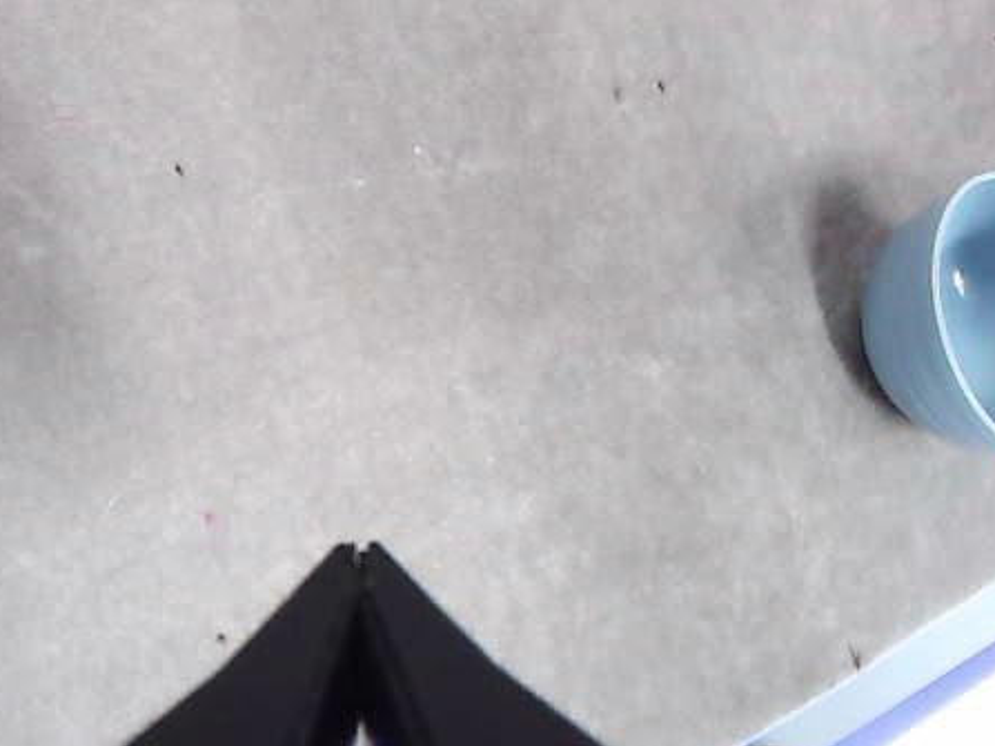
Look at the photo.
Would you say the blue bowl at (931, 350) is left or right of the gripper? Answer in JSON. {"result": "right"}
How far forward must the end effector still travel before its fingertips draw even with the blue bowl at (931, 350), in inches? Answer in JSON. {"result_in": 10.5}
